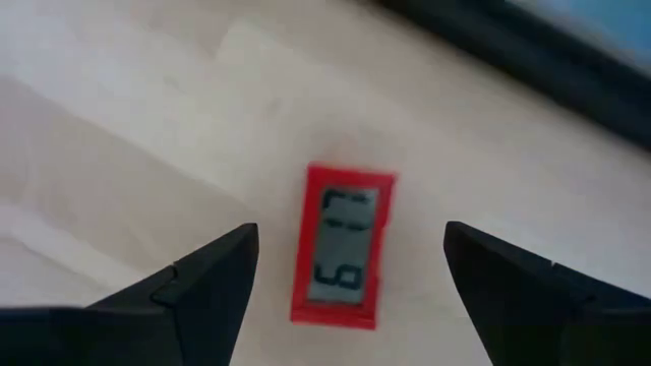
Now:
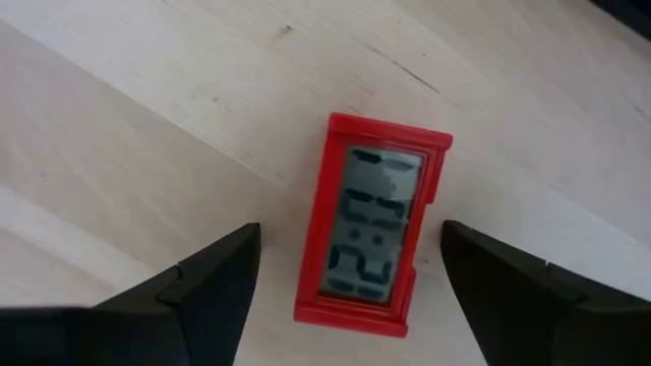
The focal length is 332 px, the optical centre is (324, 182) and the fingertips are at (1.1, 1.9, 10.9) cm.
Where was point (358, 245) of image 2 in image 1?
[335, 261]
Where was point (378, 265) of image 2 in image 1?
[351, 275]
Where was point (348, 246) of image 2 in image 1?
[328, 262]
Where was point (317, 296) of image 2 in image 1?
[307, 301]
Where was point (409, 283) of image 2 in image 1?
[375, 288]
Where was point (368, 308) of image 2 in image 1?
[346, 309]
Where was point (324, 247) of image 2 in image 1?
[310, 264]
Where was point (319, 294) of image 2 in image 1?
[309, 300]
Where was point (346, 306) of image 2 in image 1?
[329, 308]
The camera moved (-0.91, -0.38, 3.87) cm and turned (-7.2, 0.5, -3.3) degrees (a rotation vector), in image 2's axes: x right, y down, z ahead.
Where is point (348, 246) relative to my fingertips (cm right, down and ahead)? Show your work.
Same point in image 1: (328, 262)
Lens distortion: small
With the camera's turn undone = (328, 262) rotated by (7.2, -0.5, 3.3) degrees = (322, 219)
Parallax in y = 219 - 246 = -27 px
Pixels from centre = 219 - 182 = 37 px
Depth = (focal length × move down - pixels from centre × move ahead) / parallax = (332 × (-0.38) - 37 × 3.87) / (-27) = (-126.16 - 143.19) / (-27) = -269.35 / (-27) = 10.0 cm
Right of the camera = (x - centre x) × depth / focal length = (348 - 324) × 10.0 / 332 = 0.7 cm
Down from the camera = (y - centre y) × depth / focal length = (246 - 182) × 10.0 / 332 = 1.9 cm
From the fingertips = (right, down, depth) - fingertips = (0.7, 1.9, 10.0) - (1.1, 1.9, 10.9) = (-0.4, 0.0, -0.9) cm
Between the fingers? yes
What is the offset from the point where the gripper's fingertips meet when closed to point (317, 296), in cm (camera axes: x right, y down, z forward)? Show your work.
Same point in image 1: (307, 301)
Lens distortion: small
With the camera's turn undone = (307, 301) rotated by (7.2, -0.5, 3.3) degrees = (299, 255)
Parallax in y = 255 - 296 = -41 px
Pixels from centre = 255 - 182 = 73 px
Depth = (focal length × move down - pixels from centre × move ahead) / parallax = (332 × (-0.38) - 73 × 3.87) / (-41) = (-126.16 - 282.51) / (-41) = -408.67 / (-41) = 10.0 cm
Right of the camera = (x - centre x) × depth / focal length = (317 - 324) × 10.0 / 332 = -0.2 cm
Down from the camera = (y - centre y) × depth / focal length = (296 - 182) × 10.0 / 332 = 3.4 cm
From the fingertips = (right, down, depth) - fingertips = (-0.2, 3.4, 10.0) - (1.1, 1.9, 10.9) = (-1.3, 1.5, -0.9) cm
Between the fingers? maybe
